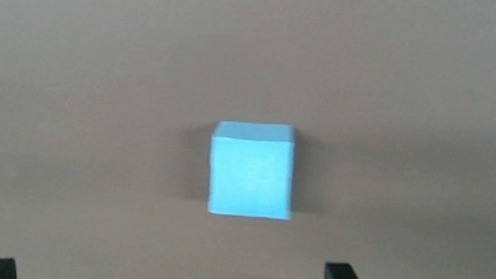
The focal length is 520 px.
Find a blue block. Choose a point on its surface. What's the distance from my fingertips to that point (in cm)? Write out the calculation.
Where the fingertips would meet: pixel (175, 274), depth ~ 16.4 cm
Blue block: pixel (252, 152), depth ~ 39.2 cm
Ahead = object depth - fingertip depth = 39.2 - 16.4 = 22.8 cm
Right of the fingertips ~ 4.3 cm
Down from the fingertips ~ -0.8 cm
Distance = sqrt(ahead**2 + right**2 + down**2) = sqrt(22.8**2 + 4.3**2 + (-0.8)**2) = 23.2 cm
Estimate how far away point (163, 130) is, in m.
0.462
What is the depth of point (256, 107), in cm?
44.8
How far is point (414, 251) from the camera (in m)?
0.444
